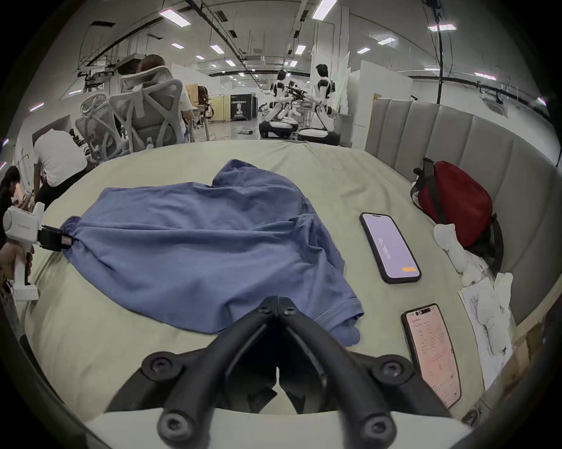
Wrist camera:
Operator: Tell me the distance between the camera and the point at 361,322. Reply in plain English.
Robot: I'd estimate 15.4 cm.
Operator: is the point at 282,195 nearer to camera compared to the point at 311,279
(Y/N)
Robot: N.
Operator: Could you estimate how far the point at 148,270 is from the camera? Reply in plain English.
Robot: Maybe 16.8 cm.
Operator: What's the as-the-crow-flies distance from the point at 219,249 to the point at 361,322? Reply in plain English.
Robot: Estimated: 19.7 cm.
Operator: distance from the point at 282,195 to the point at 148,270? Reply in plain English.
Robot: About 24.4 cm apart.
Operator: Which is at less depth: the point at 219,249 or the point at 156,191? Reply in plain English.
Robot: That would be the point at 219,249.
